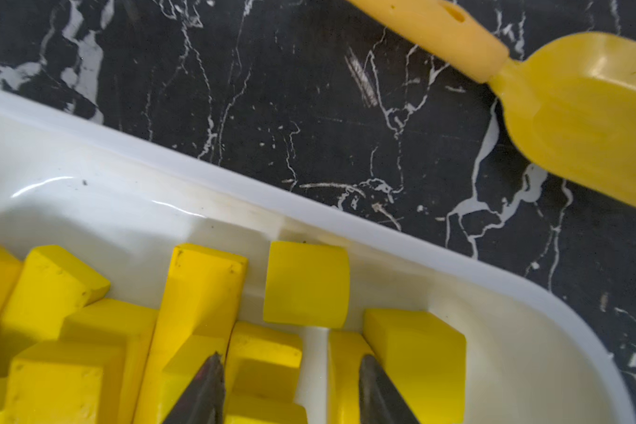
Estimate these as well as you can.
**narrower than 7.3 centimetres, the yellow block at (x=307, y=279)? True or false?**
true

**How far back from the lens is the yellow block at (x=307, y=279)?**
4.6 inches

